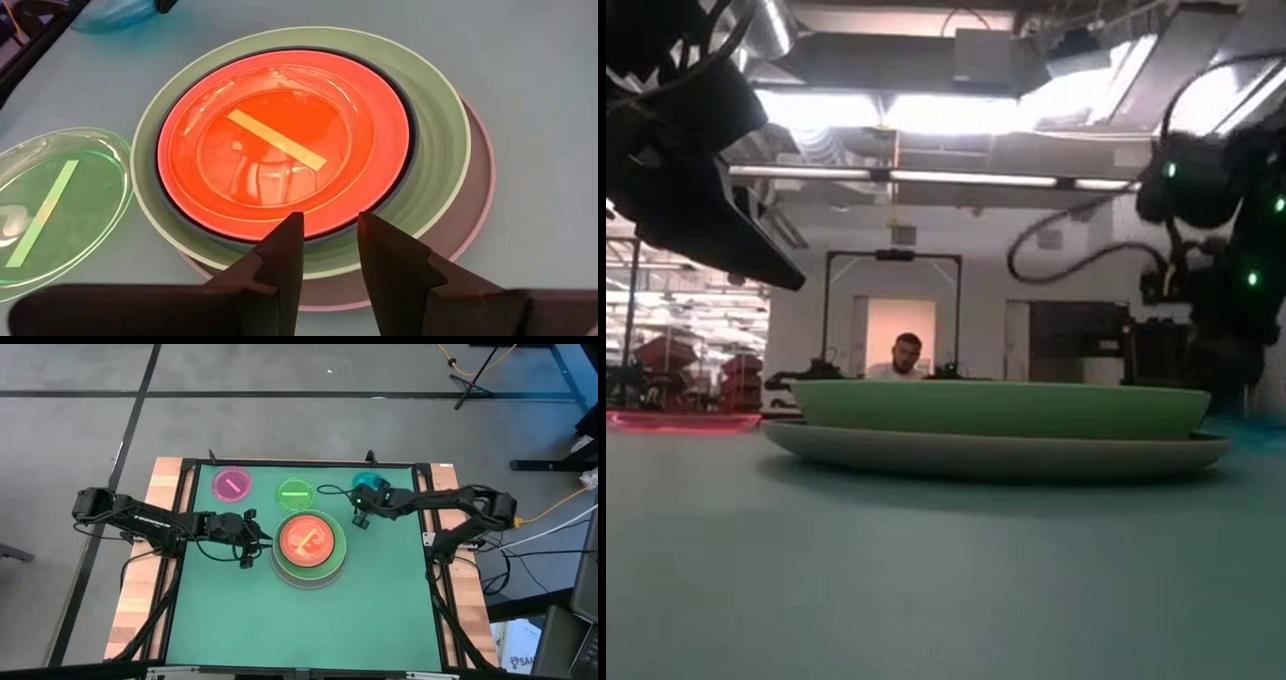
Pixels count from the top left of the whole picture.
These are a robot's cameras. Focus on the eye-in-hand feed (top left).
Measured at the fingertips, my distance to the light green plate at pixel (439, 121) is 17.5 centimetres.
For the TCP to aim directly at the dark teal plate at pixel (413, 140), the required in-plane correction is 6.8 centimetres to the right and 0.3 centimetres up.
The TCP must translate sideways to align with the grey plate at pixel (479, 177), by 12.2 centimetres to the right.
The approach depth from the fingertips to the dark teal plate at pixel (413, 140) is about 11.0 centimetres.
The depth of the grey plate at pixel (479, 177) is 22.5 centimetres.
